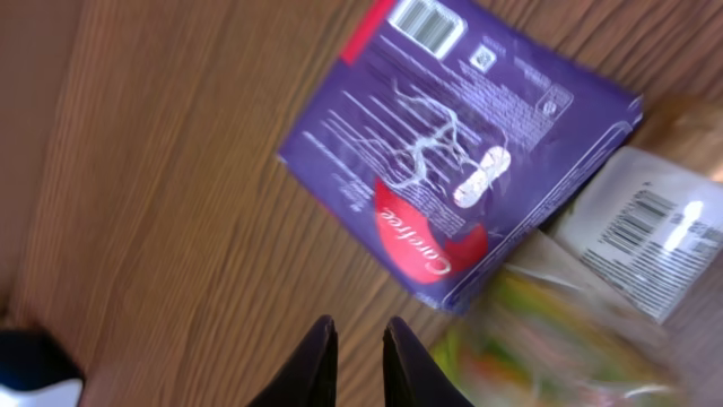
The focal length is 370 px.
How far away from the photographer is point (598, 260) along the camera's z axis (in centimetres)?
15.6

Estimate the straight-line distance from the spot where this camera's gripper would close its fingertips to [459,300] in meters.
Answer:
0.094

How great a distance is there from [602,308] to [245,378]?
26.7 cm

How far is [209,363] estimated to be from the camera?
0.317m

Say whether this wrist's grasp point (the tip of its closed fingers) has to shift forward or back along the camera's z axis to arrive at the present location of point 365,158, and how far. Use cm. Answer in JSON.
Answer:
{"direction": "forward", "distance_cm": 8.4}

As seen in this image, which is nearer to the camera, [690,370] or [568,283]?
[568,283]

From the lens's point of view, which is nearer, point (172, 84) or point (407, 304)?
point (407, 304)

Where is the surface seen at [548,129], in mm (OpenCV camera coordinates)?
(78, -30, 150)

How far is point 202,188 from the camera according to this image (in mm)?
300

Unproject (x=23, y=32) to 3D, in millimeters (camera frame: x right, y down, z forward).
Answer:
(-297, -151, 323)

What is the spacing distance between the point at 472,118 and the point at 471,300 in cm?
8.5

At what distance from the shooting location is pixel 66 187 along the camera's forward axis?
37.5cm

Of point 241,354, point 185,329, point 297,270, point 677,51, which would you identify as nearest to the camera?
point 677,51

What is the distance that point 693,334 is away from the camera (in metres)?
0.179

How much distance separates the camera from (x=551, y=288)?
6.14 inches

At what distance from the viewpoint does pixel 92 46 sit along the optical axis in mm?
338

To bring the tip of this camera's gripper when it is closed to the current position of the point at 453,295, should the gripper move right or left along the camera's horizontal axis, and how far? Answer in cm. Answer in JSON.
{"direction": "right", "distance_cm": 4.6}

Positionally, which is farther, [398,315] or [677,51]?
[398,315]

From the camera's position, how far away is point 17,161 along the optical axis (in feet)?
1.236

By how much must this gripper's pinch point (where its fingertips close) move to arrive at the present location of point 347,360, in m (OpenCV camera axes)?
(-0.007, 0.078, 0.167)

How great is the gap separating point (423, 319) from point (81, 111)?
37.0 cm

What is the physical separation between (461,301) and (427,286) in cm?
1.7

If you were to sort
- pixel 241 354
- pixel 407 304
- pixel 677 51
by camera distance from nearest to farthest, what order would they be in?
pixel 677 51
pixel 407 304
pixel 241 354

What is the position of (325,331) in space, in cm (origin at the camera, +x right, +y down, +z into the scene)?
(-0.7, 3.0, 8.5)

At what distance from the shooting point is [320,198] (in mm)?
195

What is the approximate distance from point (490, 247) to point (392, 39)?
105 millimetres
